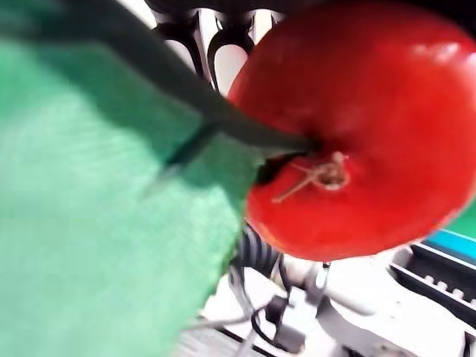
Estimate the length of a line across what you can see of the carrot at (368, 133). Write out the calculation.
True size ≈ 5.8 cm
Endpoints: (349, 2), (385, 250)
Size in the image = √((385 − 349)² + (250 − 2)²) = 251 px
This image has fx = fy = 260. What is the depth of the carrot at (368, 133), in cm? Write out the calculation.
Depth = focal length × true size ÷ size in the image = 260 × 5.8 ÷ 251 = 6.0 cm
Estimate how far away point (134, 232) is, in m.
0.048
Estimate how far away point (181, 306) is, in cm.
6.0
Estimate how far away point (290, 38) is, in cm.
6.1
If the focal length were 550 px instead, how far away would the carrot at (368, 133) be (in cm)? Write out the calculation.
Depth = focal length × true size ÷ size in the image = 550 × 5.8 ÷ 251 = 12.7 cm
